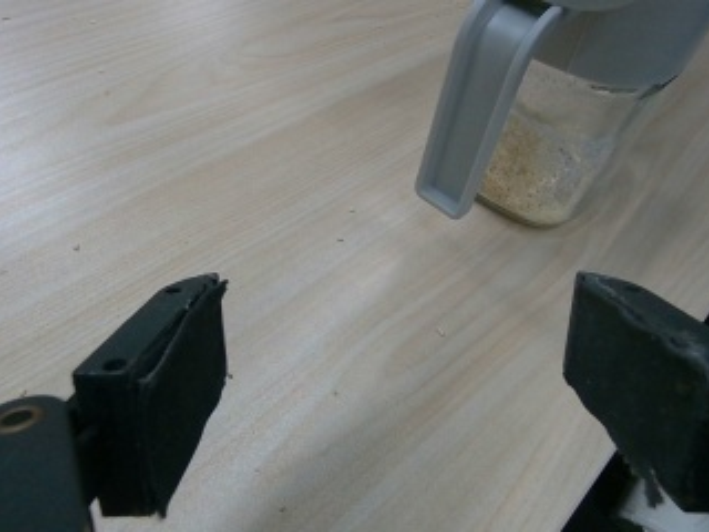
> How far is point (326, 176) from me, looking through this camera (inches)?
8.4 in
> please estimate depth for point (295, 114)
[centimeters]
24.0 cm
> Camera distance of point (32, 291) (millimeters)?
165 mm
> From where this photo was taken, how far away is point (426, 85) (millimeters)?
266 mm
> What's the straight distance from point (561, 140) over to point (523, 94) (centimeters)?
2.2 cm
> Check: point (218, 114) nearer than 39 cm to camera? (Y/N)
Y
